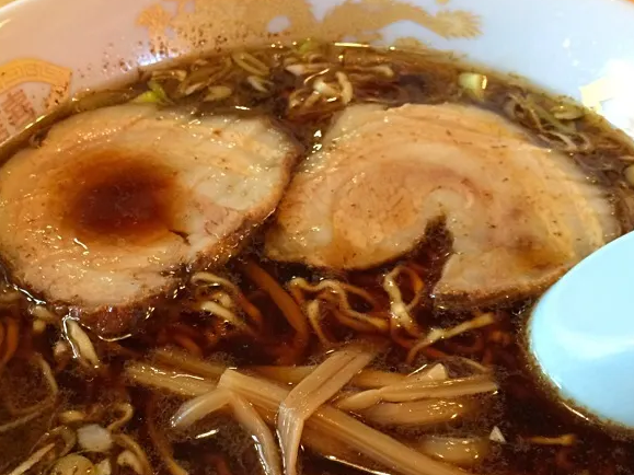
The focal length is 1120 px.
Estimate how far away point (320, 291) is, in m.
0.245
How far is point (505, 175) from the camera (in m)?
0.266
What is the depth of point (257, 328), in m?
0.240
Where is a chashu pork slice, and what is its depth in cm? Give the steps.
Location: (446, 186)
Opposite edges: (291, 186), (613, 216)
Apparent size = √((613 - 291)² + (216 - 186)²) = 323 px
Actual size ≈ 7.5 cm
Depth = focal length × actual size / apparent size = 1120 × 7.5 / 323 = 26.0 cm
